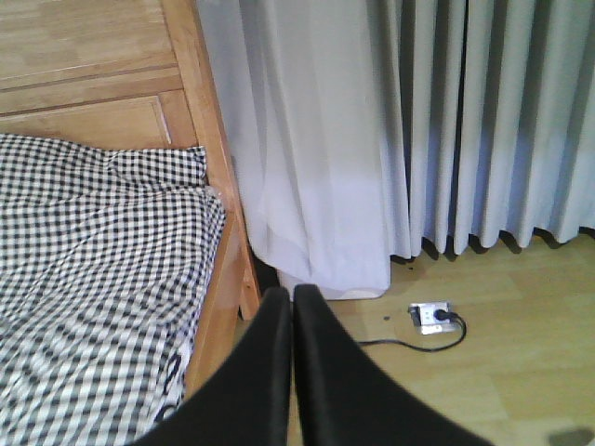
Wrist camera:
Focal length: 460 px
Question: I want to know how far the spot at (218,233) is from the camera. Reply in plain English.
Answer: Measured from the camera, the spot at (218,233) is 108.2 cm away.

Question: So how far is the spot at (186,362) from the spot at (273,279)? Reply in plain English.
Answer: The Euclidean distance from the spot at (186,362) to the spot at (273,279) measures 79.9 cm.

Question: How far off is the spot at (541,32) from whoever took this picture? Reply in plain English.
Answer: Along the camera's viewing axis, the spot at (541,32) is 124.9 cm out.

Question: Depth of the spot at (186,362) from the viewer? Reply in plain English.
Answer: The distance from the camera to the spot at (186,362) comes out to 72.5 cm.

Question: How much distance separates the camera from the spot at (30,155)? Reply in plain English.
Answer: The spot at (30,155) lies at roughly 106.7 cm from the camera.

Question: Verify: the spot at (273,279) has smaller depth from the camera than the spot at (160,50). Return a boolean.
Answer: False

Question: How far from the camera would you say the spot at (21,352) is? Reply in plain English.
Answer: The camera is separated from the spot at (21,352) by 66.4 cm.

